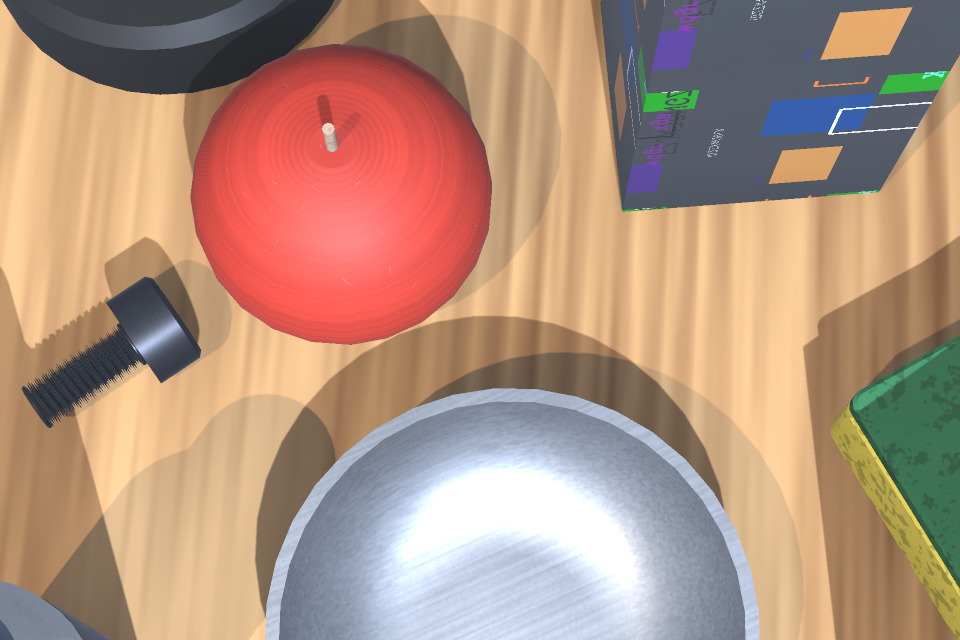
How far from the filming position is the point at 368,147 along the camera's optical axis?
40.8 centimetres

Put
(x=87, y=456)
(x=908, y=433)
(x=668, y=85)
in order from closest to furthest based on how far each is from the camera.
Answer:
(x=668, y=85)
(x=908, y=433)
(x=87, y=456)

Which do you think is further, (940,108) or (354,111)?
(940,108)

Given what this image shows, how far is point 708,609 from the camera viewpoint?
16.84 inches

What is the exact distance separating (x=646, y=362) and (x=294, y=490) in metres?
0.088

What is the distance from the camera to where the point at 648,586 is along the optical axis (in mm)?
438

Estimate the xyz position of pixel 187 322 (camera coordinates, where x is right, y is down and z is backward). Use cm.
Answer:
(-7.0, 0.1, -46.2)

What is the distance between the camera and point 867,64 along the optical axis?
39.1 cm

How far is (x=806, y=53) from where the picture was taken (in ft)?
1.256

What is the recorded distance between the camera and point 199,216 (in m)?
0.423

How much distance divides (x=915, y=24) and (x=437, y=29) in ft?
0.477

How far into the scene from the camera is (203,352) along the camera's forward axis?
0.460 m

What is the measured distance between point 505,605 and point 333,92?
122 mm

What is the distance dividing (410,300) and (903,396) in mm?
110

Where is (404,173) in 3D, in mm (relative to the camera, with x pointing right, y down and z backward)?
(-16, -31, -409)

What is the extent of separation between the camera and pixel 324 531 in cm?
42.8

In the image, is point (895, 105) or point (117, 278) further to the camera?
point (117, 278)
